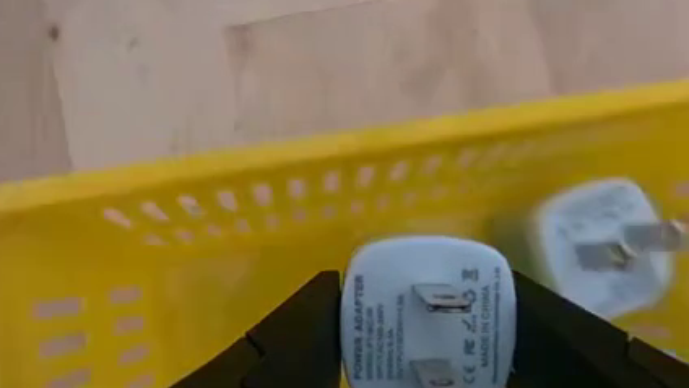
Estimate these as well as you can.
<question>Guess how far the spot at pixel <231, 275> is from the lens. (Unit: cm) Tell me briefly.</question>
<answer>That's 12.6 cm.</answer>
<question>Is the distance from the camera to the spot at pixel <255, 258> smaller than the distance from the camera to the spot at pixel <343, 333>?</question>
<answer>nope</answer>
<question>Report the point-to-point distance between the spot at pixel <457, 366> and the spot at pixel <231, 275>. (Unit: cm) Tell me briefly.</question>
<answer>6.3 cm</answer>
<question>Estimate, in the real 3D scene, the distance from the spot at pixel <255, 258> to the spot at pixel <229, 353>. (Unit: cm) Tell me briefly.</question>
<answer>I'd say 5.8 cm.</answer>
<question>Which object, the spot at pixel <457, 366> or the spot at pixel <262, 270>, has more distance to the camera? Tell me briefly.</question>
<answer>Probably the spot at pixel <262, 270>.</answer>
<question>Of the spot at pixel <229, 353> and the spot at pixel <88, 296>, which sits deeper in the scene? Tell me briefly.</question>
<answer>Looks like the spot at pixel <88, 296>.</answer>
<question>Compute the norm of the vector from the spot at pixel <88, 296> to the spot at pixel <262, 270>. (Unit: cm) Tell me briefly.</question>
<answer>About 3.9 cm apart.</answer>
